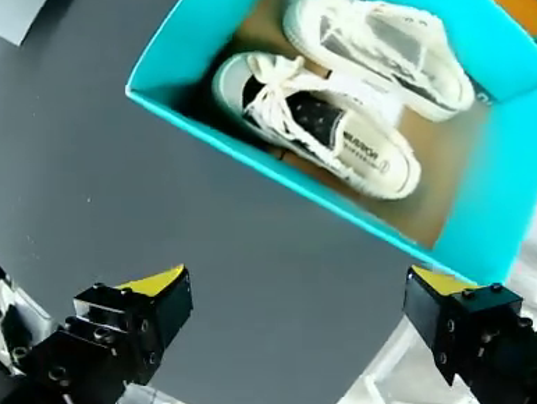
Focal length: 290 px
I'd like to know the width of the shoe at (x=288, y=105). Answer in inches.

It's about 3.0 in across.

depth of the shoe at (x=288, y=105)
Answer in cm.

The camera is 28.7 cm from the shoe at (x=288, y=105).

